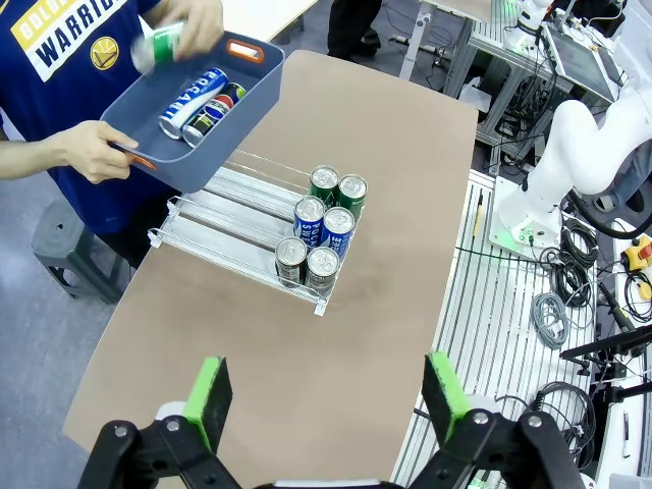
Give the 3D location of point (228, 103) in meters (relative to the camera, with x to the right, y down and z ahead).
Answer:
(-0.161, -0.234, 0.551)

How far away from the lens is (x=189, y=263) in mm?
694

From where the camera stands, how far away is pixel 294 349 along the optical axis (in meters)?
0.643

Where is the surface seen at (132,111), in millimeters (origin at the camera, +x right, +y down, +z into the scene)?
(-326, -227, 525)

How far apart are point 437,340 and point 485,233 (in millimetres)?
346

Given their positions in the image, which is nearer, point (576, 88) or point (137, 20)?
point (137, 20)

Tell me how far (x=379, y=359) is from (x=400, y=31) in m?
2.925

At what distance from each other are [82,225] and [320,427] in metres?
1.192

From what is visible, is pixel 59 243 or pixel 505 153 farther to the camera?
pixel 505 153

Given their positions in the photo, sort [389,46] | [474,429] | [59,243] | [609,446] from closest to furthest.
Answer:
1. [474,429]
2. [609,446]
3. [59,243]
4. [389,46]

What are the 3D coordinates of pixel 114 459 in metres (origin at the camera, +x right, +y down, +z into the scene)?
(-0.059, 0.059, 0.077)

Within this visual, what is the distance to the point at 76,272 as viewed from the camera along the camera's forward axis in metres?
1.242

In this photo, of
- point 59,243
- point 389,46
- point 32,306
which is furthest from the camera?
point 389,46

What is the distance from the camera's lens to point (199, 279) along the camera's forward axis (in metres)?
0.681

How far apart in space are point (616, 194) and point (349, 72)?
221.7 centimetres

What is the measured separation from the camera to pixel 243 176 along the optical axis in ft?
2.587

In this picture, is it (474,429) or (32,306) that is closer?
(474,429)

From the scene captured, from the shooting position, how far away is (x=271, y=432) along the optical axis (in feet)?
1.882

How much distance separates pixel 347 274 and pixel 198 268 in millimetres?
296

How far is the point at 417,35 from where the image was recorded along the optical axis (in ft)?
5.236

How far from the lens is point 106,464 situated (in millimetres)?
75

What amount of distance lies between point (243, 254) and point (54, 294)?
1.428m

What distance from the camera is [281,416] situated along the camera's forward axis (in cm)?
58.9
